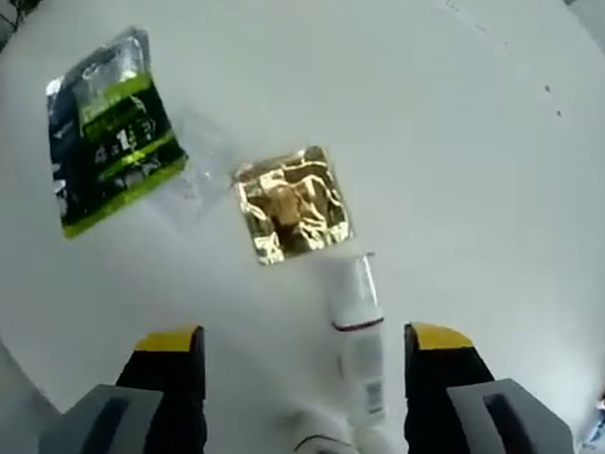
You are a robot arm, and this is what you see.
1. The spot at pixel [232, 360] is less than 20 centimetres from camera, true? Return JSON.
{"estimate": true}
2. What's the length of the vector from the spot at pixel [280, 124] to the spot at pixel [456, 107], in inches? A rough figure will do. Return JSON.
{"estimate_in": 6}
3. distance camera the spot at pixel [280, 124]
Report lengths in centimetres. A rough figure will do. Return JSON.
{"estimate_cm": 17}
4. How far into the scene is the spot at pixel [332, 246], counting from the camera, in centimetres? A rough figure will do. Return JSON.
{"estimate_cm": 17}
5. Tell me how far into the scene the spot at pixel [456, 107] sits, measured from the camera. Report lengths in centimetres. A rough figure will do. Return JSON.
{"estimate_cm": 19}
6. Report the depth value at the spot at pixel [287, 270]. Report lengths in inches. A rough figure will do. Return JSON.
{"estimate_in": 7}
